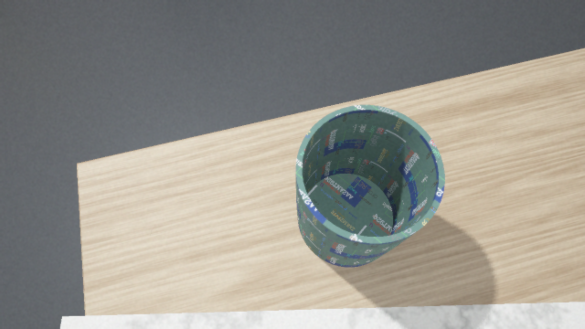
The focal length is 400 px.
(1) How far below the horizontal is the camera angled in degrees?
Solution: 68
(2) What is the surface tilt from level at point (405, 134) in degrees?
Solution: 90
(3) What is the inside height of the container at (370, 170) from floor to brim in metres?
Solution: 0.125
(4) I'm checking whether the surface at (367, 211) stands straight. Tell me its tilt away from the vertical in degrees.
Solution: 90
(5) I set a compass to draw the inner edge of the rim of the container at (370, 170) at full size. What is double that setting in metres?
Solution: 0.093
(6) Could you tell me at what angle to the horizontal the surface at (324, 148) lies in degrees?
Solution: 89
